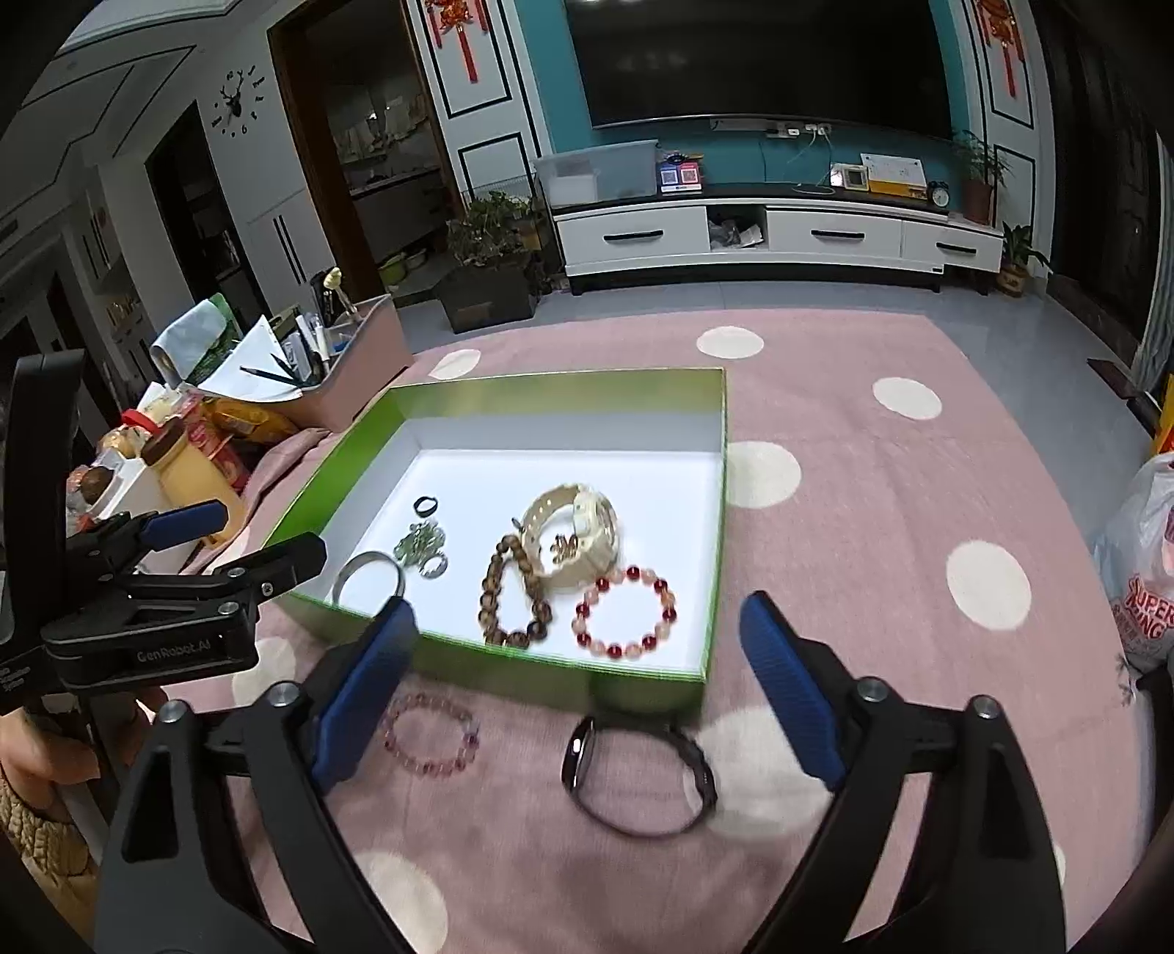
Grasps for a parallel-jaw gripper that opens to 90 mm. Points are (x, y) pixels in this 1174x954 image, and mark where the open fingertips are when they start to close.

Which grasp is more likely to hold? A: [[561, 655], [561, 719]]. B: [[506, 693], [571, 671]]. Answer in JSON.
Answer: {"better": "A", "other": "finger_hits_object"}

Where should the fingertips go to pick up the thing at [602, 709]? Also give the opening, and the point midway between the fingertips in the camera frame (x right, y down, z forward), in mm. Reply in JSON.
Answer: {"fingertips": [[533, 649], [536, 714]], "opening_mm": 31, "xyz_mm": [-20, 89, 182]}

